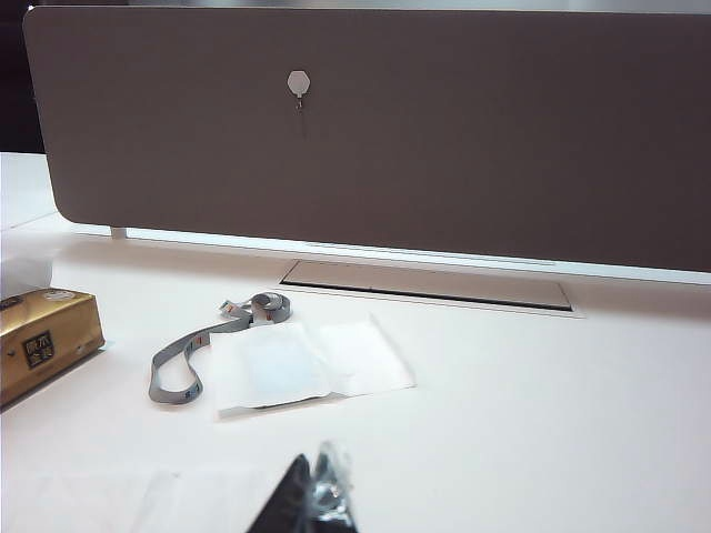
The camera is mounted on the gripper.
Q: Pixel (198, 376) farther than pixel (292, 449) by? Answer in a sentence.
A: The camera's distance to pixel (198, 376) is greater than its distance to pixel (292, 449) by 8.3 centimeters.
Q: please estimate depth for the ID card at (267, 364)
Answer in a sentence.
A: The z-distance from the camera to the ID card at (267, 364) is 47.4 centimeters.
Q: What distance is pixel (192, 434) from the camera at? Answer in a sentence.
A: Judging by eye, pixel (192, 434) is 38.6 centimeters from the camera.
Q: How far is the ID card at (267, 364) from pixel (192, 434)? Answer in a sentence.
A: distance from the ID card at (267, 364) to pixel (192, 434) is roughly 10.3 centimeters
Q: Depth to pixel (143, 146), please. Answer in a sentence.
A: Pixel (143, 146) sits 75.6 centimeters from the camera.
